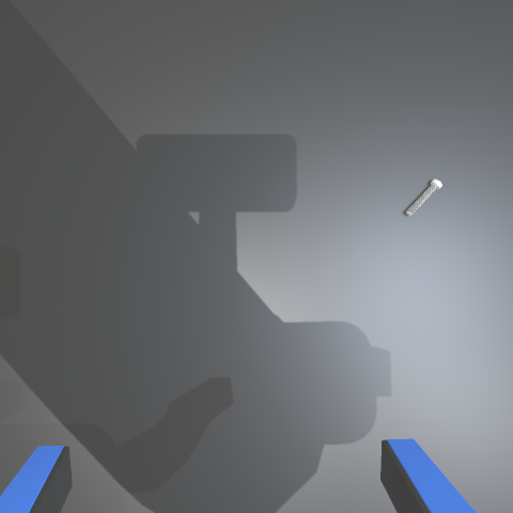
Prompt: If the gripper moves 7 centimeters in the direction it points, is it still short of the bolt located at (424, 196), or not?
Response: Yes

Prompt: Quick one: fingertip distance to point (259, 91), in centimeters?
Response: Approx. 16.4 centimeters

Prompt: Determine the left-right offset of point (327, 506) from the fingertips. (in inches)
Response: Right 1.8 inches

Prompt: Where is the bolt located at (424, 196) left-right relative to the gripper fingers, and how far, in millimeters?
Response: Right 88 millimeters

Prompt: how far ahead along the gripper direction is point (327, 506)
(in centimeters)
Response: Approx. 8.3 centimeters

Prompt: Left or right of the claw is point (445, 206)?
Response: Right

